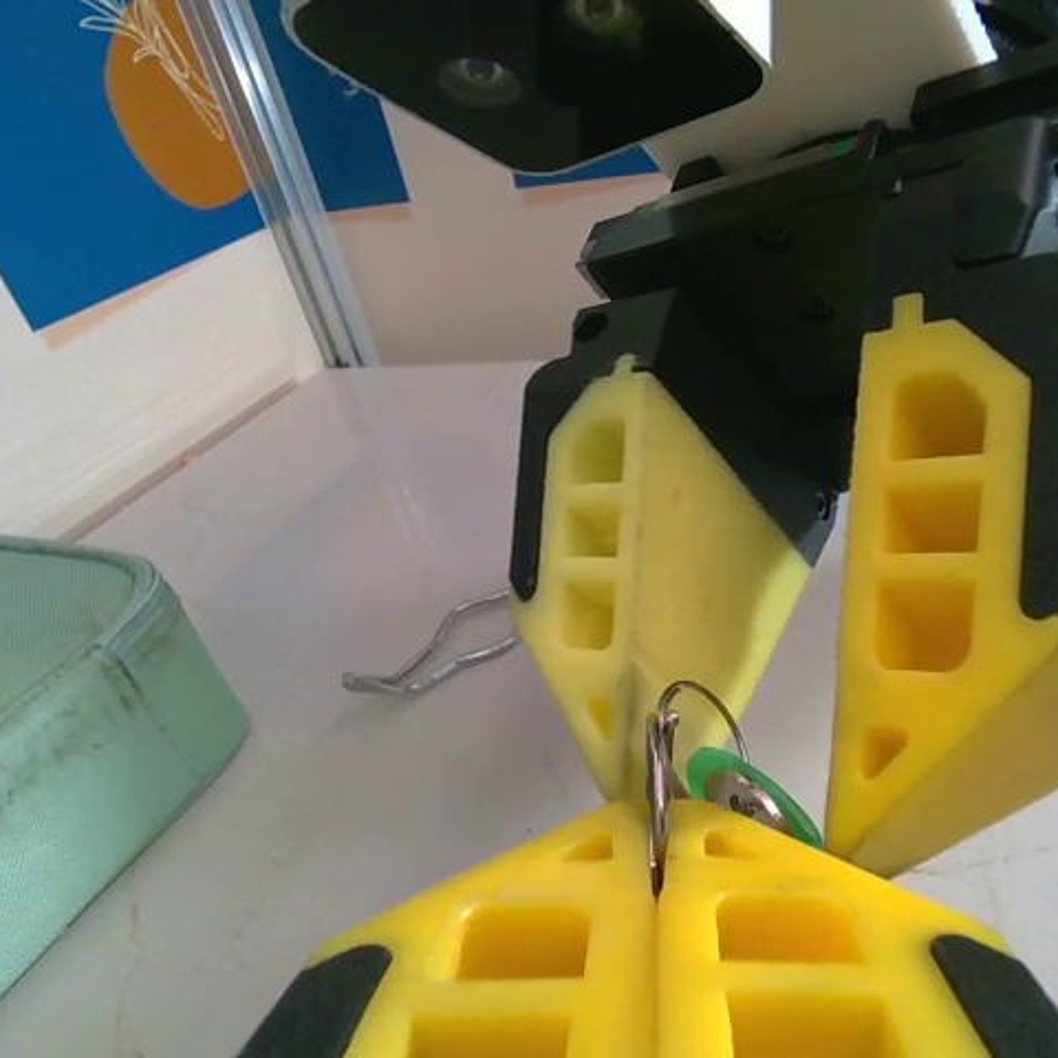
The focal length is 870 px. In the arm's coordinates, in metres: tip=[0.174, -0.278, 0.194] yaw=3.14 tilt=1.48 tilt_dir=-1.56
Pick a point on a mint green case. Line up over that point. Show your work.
Mint green case: at (89, 710)
Where the gripper would land: (661, 850)
Offset right in the picture ~ -0.236 m
Offset up in the picture ~ 0.179 m
Picture right, in the arm's axes = (cos(yaw), sin(yaw)) = (cos(3.14), sin(3.14)) = (-1.000, 0.002)
Picture up, in the arm's axes = (-sin(yaw), cos(yaw)) = (-0.002, -1.000)
Move = offset right * picture right + offset up * picture up = -0.236 * (-1.000, 0.002) + 0.179 * (-0.002, -1.000) = (0.236, -0.179) m
Goal = tip + move = (0.174, -0.278) + (0.236, -0.179) = (0.410, -0.457) m
Length of the move = sqrt(0.236**2 + (-0.179)**2) = 0.296 m
Lined up before the move (within 0.02 m)? 0.296 >= 0.02, so no
